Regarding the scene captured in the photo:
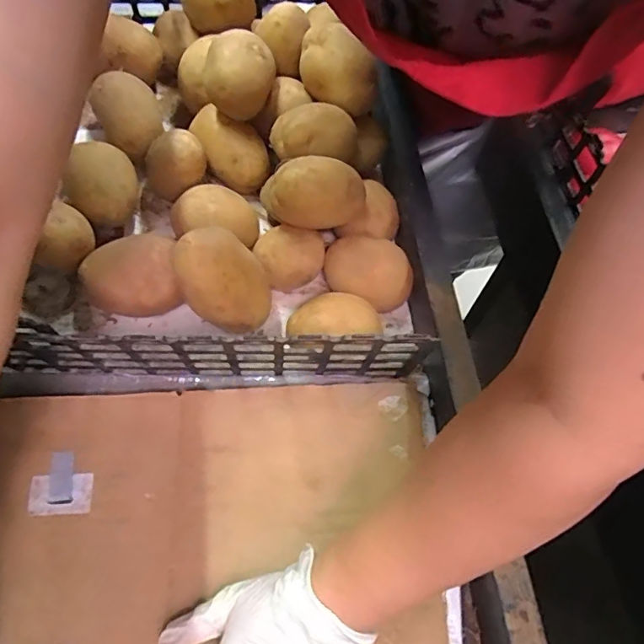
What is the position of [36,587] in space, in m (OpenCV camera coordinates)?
(-0.204, 0.191, 0.359)

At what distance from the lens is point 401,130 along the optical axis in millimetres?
511

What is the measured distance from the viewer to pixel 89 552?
37.4cm

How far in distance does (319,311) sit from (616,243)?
26.3 centimetres

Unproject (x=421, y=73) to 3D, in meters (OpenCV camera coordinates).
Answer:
(0.046, -0.115, 0.232)

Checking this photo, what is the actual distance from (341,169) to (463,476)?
29.5 centimetres

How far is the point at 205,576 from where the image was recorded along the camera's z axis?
372 millimetres

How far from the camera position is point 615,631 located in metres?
0.529

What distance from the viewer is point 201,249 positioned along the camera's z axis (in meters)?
0.398

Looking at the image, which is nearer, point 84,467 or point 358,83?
point 84,467

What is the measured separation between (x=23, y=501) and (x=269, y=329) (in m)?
0.243

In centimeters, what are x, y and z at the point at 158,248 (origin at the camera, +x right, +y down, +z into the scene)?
(-14.3, -6.5, 43.9)

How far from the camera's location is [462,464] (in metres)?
0.253

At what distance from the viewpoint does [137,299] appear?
43.4cm

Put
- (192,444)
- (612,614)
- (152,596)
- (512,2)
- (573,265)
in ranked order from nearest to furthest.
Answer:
(573,265) < (512,2) < (152,596) < (192,444) < (612,614)

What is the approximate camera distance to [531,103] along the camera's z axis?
0.753ft

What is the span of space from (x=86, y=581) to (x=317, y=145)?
401mm

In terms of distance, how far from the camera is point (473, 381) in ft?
1.324

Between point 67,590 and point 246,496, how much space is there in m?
0.140

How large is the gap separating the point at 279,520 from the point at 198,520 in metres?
0.062

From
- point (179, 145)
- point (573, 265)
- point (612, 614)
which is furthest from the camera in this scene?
point (612, 614)

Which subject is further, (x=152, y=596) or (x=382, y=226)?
(x=382, y=226)

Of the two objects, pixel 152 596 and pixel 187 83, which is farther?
pixel 187 83
